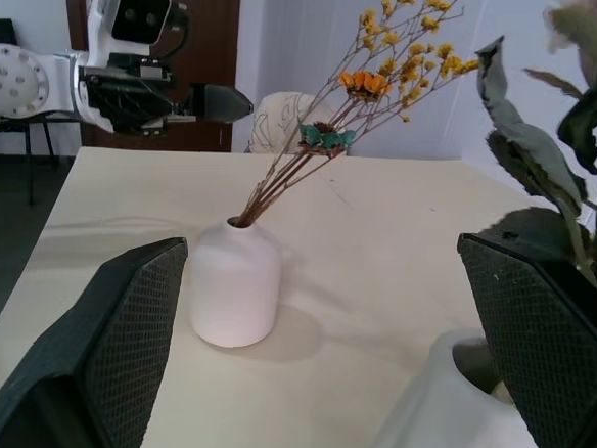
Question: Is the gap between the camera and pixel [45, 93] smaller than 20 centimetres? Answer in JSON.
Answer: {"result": false}

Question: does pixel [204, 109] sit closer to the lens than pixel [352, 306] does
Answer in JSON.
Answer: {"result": true}

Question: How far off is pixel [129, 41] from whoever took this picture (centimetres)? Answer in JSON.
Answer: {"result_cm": 29.3}

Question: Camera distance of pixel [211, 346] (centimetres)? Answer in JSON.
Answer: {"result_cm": 32.2}

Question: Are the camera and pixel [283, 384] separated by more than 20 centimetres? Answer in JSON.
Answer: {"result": true}

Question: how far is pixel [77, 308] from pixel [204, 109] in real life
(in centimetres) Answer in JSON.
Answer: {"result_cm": 27.1}

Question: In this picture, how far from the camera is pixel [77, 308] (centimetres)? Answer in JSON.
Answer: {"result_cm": 6.5}

